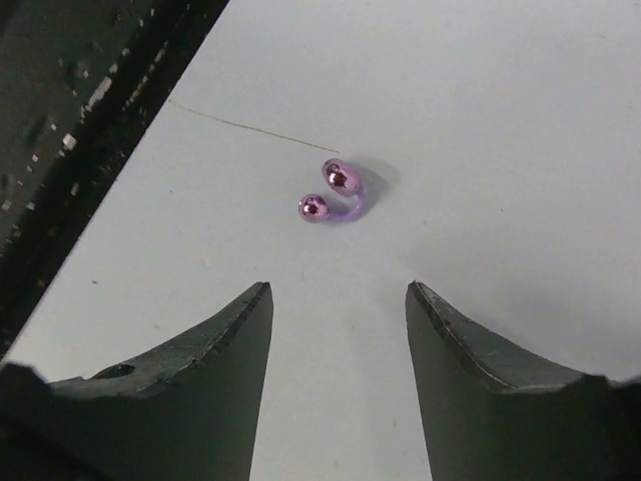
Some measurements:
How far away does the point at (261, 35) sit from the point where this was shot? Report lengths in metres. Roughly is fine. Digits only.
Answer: 0.18
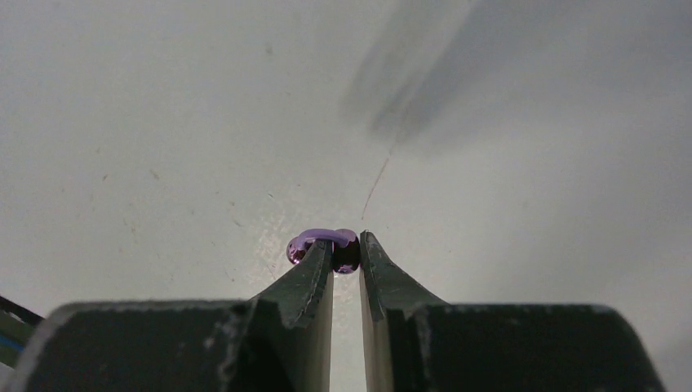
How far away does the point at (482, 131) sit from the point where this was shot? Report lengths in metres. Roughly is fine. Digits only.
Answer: 0.15
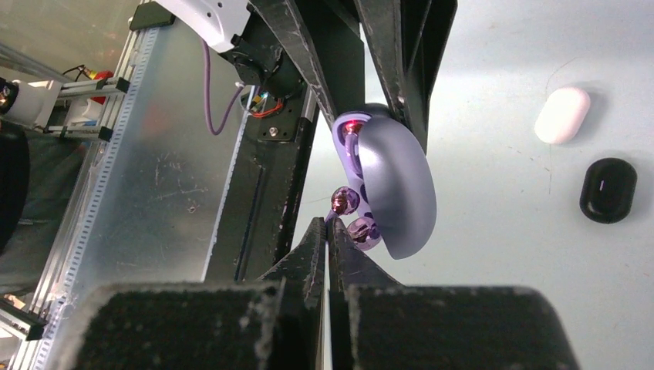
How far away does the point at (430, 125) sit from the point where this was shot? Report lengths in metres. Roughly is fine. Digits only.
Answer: 0.44
